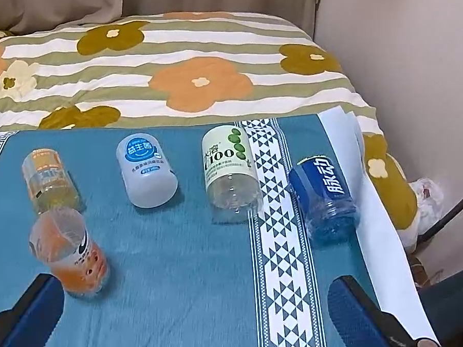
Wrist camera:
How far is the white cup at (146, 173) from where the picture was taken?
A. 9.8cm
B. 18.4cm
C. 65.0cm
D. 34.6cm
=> D
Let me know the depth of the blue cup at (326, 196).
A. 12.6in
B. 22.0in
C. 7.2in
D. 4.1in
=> A
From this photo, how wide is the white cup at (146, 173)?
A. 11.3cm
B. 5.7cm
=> B
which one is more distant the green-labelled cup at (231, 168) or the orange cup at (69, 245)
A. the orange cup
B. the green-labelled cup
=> B
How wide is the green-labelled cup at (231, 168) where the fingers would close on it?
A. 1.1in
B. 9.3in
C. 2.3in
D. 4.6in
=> C
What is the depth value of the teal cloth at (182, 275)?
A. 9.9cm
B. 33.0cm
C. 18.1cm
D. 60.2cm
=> B
